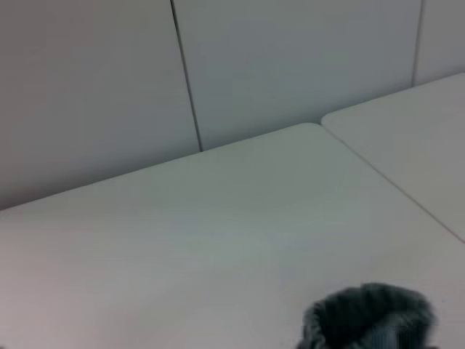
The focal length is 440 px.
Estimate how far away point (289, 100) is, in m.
0.701
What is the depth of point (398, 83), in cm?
75.9
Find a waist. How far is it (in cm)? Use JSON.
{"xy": [370, 317], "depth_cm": 39.1}
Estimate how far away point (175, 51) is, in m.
0.591
